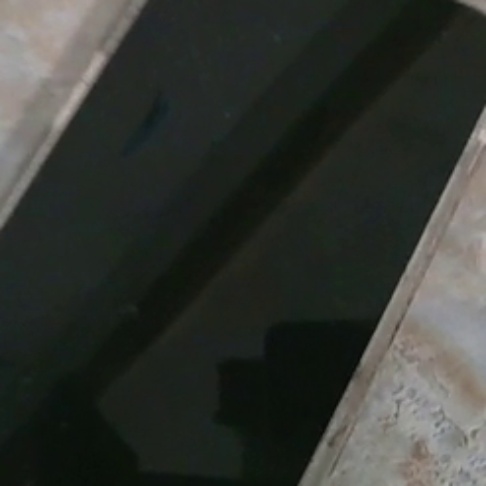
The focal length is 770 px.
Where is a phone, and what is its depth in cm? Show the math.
Pixel: (105, 427)
Opposite edges: (4, 221), (342, 394)
Apparent size = √((342 - 4)² + (394 - 221)²) = 380 px
True size ≈ 6.9 cm
Depth = focal length · true size / apparent size = 770 · 6.9 / 380 = 14.0 cm
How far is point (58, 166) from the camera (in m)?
0.15
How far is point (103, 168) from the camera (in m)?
0.15
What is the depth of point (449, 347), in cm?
14.1
